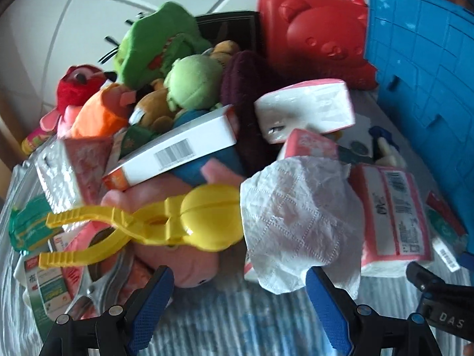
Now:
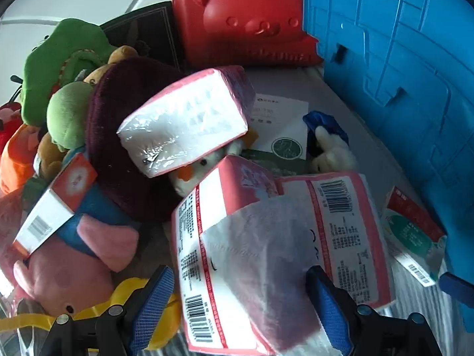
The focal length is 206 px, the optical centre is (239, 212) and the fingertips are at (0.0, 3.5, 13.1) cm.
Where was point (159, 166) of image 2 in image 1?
[283, 136]
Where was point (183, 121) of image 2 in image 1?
[312, 108]
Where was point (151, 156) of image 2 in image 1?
[279, 126]
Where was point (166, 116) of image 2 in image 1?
[301, 101]
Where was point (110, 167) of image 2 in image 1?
[248, 126]
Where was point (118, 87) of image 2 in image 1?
[248, 70]
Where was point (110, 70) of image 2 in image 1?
[240, 56]
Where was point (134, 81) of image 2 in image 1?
[256, 70]
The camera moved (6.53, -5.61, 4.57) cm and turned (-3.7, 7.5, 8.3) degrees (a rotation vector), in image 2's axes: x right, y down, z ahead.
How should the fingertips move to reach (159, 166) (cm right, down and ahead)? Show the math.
Match in image 1: (283, 136)
Lens distortion: too large to triangulate
Depth by eye ≈ 13.9 cm
Right of the camera ≈ -5.8 cm
Down from the camera ≈ -3.3 cm
Offset = (right, down, depth) - fingertips = (-5.8, -3.3, 13.9) - (0.0, 3.5, 13.1) = (-5.8, -6.8, 0.8) cm
Between the fingers? no
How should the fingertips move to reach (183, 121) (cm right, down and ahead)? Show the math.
Match in image 1: (312, 108)
Lens distortion: too large to triangulate
Depth by eye ≈ 11.2 cm
Right of the camera ≈ -3.4 cm
Down from the camera ≈ -5.4 cm
Offset = (right, down, depth) - fingertips = (-3.4, -5.4, 11.2) - (0.0, 3.5, 13.1) = (-3.4, -8.9, -1.9) cm
Between the fingers? no
